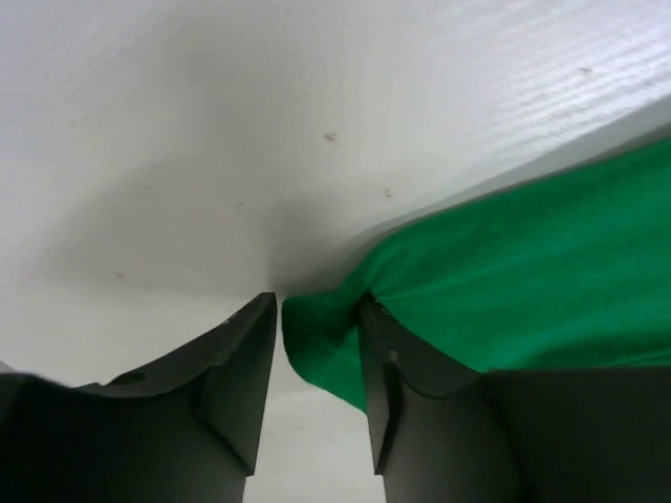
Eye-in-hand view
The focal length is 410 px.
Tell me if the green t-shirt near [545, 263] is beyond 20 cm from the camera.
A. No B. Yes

A. No

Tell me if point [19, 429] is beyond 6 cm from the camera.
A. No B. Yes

A. No

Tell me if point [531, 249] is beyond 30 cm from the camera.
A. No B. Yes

A. No

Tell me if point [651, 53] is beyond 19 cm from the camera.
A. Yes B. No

B. No

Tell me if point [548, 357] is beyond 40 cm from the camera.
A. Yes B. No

B. No

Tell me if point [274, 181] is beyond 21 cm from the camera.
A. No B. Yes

A. No

